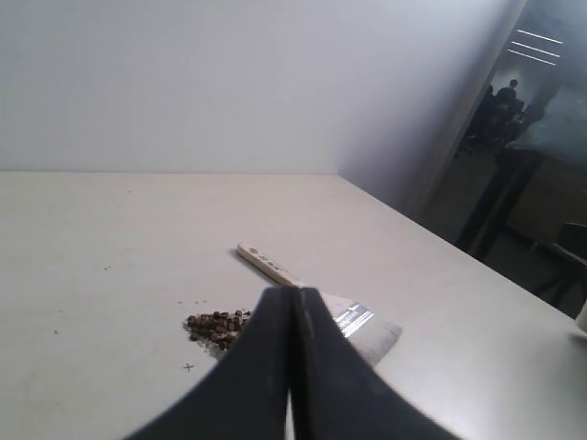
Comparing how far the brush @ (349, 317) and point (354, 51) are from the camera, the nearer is the brush @ (349, 317).
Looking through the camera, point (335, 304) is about 59.5 centimeters away.
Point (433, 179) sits 150.4 centimeters from the camera.
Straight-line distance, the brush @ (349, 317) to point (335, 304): 2.6 centimeters.
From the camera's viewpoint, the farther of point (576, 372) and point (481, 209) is point (481, 209).
